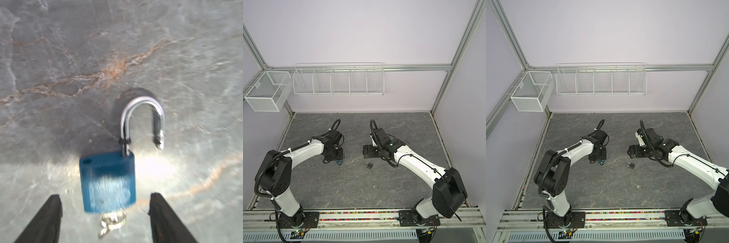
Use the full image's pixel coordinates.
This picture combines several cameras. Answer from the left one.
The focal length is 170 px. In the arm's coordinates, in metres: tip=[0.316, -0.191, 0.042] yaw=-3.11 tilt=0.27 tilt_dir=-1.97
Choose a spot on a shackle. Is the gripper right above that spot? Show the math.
Shackle: pixel (126, 124)
Spot straight below the gripper: (98, 187)
Gap right in the image ≈ 0.020 m
Gap up in the image ≈ 0.036 m
Image right, in the arm's axes = (cos(yaw), sin(yaw)) = (cos(-3.11), sin(-3.11)) = (-1.000, -0.032)
Image up, in the arm's axes = (-sin(yaw), cos(yaw)) = (0.032, -1.000)
Move = gap right · image right + gap up · image up = 0.020 · (-1.000, -0.032) + 0.036 · (0.032, -1.000) = (-0.019, -0.037) m
Goal = tip + move = (0.316, -0.191) + (-0.019, -0.037) = (0.297, -0.228) m
Length of the move = √((-0.019)² + (-0.037)²) = 0.042 m
Lined up (within 0.02 m)? 0.042 ≥ 0.02, so no
